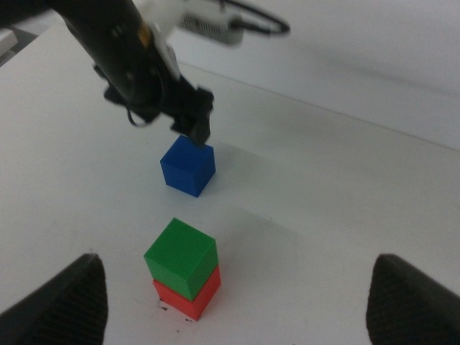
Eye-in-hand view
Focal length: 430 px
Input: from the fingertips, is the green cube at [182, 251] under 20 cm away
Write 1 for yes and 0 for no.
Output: 0
